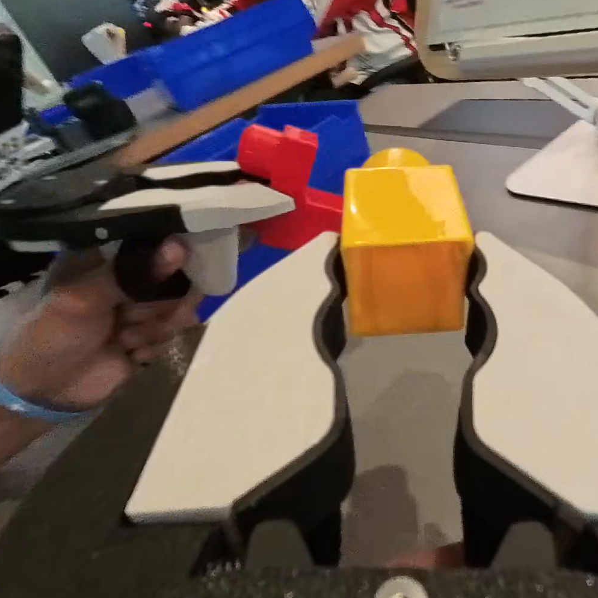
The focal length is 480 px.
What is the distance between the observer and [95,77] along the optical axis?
164.5 cm

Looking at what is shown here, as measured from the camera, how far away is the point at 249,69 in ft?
2.87

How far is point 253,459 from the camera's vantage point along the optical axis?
0.238 feet

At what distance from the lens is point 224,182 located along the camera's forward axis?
303 millimetres

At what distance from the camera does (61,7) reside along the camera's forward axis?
11.439 ft

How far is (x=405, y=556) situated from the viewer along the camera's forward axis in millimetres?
213

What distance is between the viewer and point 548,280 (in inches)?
3.79

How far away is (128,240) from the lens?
0.27m

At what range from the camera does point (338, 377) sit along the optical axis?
0.272 ft
